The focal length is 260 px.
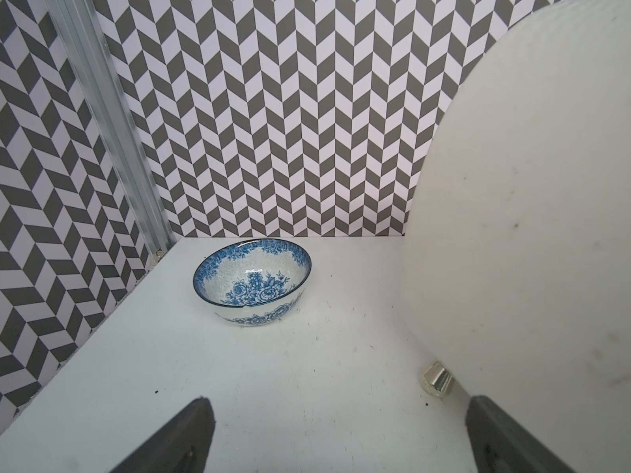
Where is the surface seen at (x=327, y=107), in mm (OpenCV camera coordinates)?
(20, -177, 401)

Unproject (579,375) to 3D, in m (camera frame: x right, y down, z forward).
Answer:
(0.100, 0.049, 0.093)

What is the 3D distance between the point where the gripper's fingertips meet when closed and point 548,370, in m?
0.093

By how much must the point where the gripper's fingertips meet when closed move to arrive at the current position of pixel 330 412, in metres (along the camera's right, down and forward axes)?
(0.009, 0.076, 0.112)

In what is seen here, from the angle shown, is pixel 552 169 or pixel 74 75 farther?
pixel 74 75

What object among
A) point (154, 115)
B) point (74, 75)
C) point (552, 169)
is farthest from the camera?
point (154, 115)

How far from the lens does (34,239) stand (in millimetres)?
297

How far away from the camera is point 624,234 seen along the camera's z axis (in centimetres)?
8.2

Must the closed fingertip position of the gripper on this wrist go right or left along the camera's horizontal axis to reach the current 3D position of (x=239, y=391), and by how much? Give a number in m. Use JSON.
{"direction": "left", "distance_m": 0.068}

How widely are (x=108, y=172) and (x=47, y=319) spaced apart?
0.644 ft

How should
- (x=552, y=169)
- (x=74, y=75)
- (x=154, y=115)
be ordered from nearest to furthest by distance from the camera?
(x=552, y=169), (x=74, y=75), (x=154, y=115)

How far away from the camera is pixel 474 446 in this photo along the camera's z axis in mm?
77

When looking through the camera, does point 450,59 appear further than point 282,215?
No

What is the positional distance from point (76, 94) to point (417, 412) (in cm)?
50.6

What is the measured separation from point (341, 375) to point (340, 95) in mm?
348

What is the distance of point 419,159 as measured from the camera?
0.429 metres

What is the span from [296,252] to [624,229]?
0.902 feet

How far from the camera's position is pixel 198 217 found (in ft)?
1.605

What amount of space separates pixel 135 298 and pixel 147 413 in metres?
0.168

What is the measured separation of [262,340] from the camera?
0.869 ft

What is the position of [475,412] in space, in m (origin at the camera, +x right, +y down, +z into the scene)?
(0.050, 0.052, 0.079)

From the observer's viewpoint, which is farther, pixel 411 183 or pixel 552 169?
pixel 411 183

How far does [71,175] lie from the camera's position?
34.4cm

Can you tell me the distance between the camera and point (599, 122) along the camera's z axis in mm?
91

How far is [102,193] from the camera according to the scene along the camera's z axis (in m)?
0.385

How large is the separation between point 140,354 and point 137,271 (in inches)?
8.57

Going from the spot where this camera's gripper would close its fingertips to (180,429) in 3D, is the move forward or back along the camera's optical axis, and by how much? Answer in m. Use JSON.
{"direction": "back", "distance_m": 0.019}
